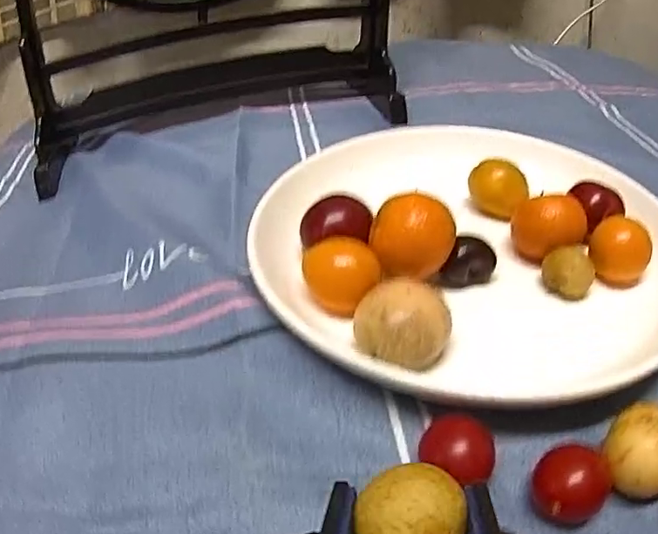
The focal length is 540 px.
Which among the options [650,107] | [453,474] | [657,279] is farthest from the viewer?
[650,107]

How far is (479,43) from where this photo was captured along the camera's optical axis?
686mm

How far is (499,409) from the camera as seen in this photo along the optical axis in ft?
0.726

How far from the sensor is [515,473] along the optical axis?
196mm

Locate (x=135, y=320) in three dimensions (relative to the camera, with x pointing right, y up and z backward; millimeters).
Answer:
(-109, -26, -288)

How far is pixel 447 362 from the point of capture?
0.241 meters

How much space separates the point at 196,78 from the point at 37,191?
18.5cm

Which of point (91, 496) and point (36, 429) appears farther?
point (36, 429)

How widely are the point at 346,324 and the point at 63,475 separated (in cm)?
15.5

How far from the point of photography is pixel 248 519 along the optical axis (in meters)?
0.187

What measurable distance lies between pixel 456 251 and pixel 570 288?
64mm

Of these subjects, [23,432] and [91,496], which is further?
[23,432]

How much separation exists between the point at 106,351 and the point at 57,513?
0.095 metres

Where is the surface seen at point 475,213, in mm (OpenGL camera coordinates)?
(95, 37, -343)

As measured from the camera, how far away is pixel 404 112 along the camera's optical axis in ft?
1.649

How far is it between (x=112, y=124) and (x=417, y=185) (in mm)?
323

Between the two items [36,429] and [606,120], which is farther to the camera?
[606,120]

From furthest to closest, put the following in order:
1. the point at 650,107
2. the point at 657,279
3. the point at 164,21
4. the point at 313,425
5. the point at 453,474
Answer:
the point at 164,21, the point at 650,107, the point at 657,279, the point at 313,425, the point at 453,474

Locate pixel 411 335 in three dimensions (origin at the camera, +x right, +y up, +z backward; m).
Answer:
(0.035, -0.029, -0.222)

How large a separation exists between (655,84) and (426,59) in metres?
0.298

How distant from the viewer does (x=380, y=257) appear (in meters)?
0.266

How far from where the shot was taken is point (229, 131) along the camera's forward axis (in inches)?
19.50

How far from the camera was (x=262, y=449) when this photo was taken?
21.5 cm
